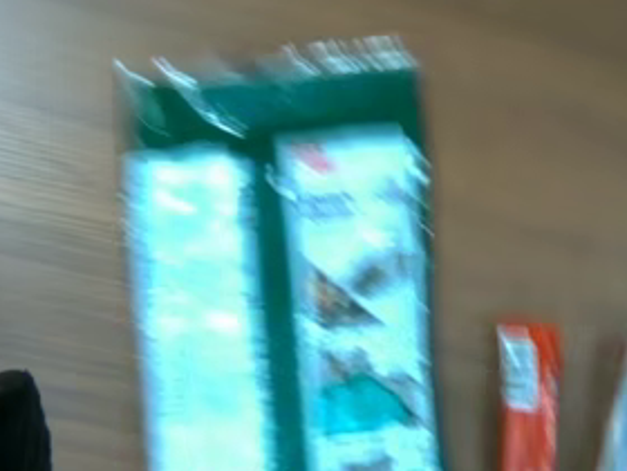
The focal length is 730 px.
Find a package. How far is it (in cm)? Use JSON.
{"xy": [276, 164], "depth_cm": 35.0}
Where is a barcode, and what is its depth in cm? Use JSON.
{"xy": [516, 346], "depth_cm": 36.1}
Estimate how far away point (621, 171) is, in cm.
38.3
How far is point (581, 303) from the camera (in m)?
0.370
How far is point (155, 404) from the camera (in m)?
0.329
